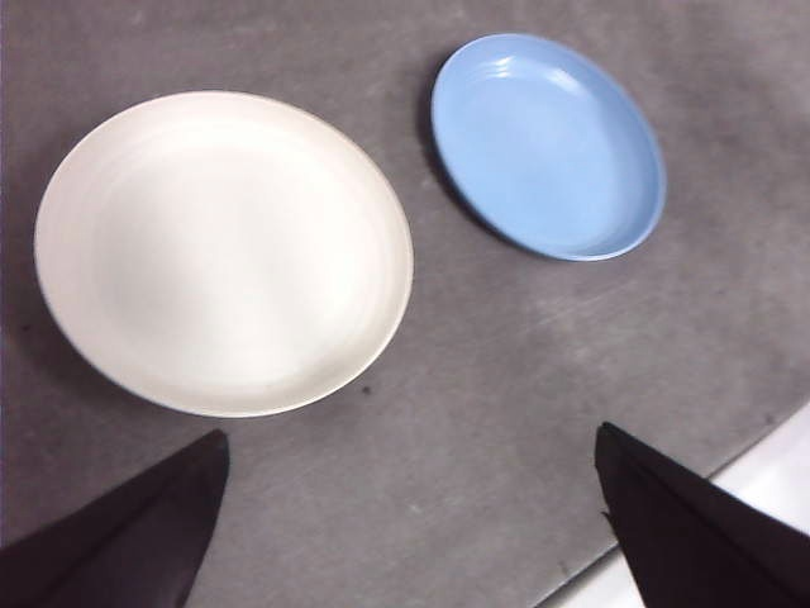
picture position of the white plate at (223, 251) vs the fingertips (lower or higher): higher
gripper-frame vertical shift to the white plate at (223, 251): down 0.020 m
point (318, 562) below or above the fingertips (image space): below
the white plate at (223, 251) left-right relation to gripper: left
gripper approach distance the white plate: 0.231 m
